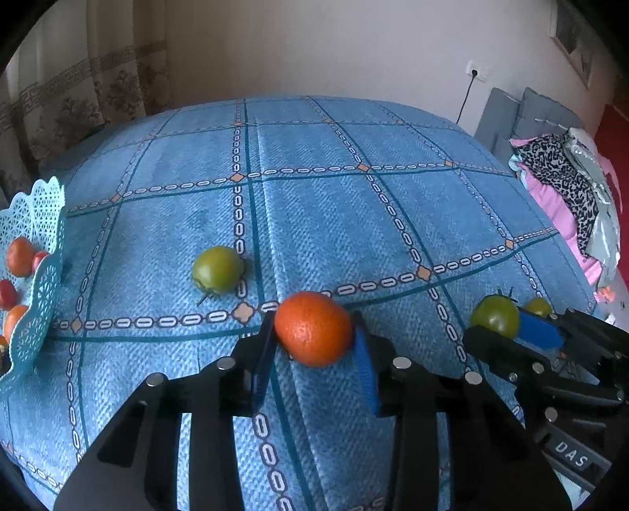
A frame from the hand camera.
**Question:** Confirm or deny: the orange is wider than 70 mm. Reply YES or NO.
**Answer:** NO

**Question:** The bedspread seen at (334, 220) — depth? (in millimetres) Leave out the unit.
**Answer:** 186

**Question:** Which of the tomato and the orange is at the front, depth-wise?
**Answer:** orange

